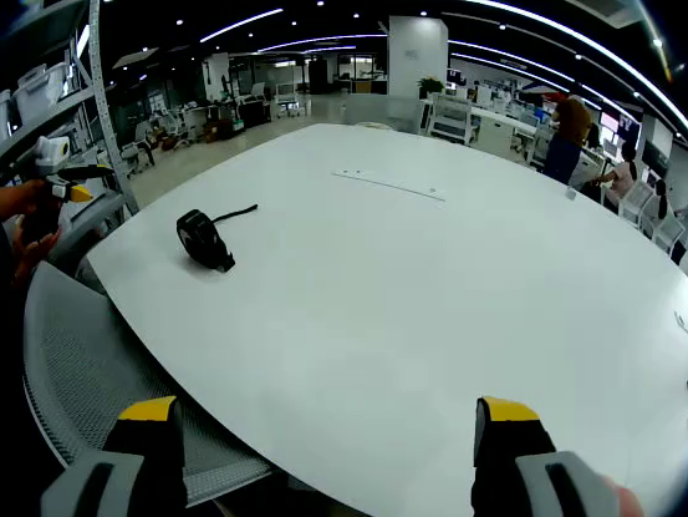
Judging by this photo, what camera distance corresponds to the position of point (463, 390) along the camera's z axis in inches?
9.60

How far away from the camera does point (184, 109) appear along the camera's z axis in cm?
389.1

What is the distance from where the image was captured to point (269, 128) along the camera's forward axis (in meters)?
4.311

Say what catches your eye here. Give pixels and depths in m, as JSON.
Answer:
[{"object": "tape measure", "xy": [204, 238], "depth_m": 0.364}]

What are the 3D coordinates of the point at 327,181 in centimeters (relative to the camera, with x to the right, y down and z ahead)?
(-3.9, -19.2, 63.6)

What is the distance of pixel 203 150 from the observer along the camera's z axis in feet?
12.060

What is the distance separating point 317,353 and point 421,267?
209 millimetres

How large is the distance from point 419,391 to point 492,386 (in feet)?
0.300

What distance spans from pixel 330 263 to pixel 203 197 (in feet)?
1.423

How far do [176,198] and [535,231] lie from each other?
932 mm

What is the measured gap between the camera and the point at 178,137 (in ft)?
13.112

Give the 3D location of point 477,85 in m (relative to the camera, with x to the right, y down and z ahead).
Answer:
(2.972, -3.880, 4.359)

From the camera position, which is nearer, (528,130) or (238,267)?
(238,267)

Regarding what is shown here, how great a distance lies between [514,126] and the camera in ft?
7.567

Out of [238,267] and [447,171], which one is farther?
[447,171]

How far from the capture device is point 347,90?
5484 millimetres

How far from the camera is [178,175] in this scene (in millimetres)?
2868

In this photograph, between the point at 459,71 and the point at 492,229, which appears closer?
the point at 492,229
